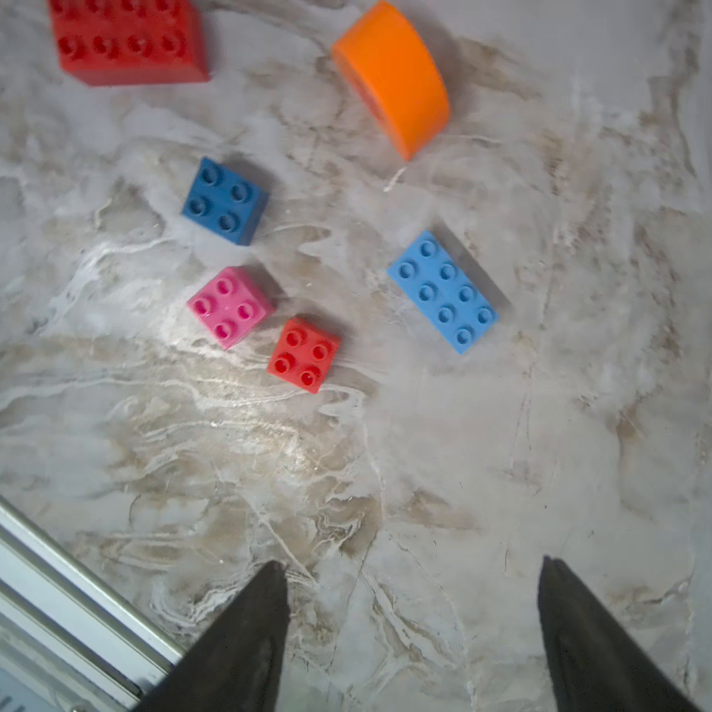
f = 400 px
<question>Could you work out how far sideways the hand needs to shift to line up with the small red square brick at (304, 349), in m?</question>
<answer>Left 0.067 metres</answer>
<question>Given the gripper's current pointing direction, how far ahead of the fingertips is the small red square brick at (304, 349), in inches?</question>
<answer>5.7 inches</answer>
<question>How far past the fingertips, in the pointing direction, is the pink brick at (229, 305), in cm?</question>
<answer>14.7 centimetres</answer>
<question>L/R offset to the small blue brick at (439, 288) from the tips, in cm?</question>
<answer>Right 1.1 centimetres</answer>
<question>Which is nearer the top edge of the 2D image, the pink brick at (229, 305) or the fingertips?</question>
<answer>The pink brick at (229, 305)</answer>
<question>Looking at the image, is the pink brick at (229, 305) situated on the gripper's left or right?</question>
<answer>Left</answer>
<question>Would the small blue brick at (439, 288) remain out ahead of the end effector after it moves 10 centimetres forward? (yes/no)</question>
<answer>Yes</answer>
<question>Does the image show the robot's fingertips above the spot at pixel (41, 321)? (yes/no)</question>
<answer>No</answer>
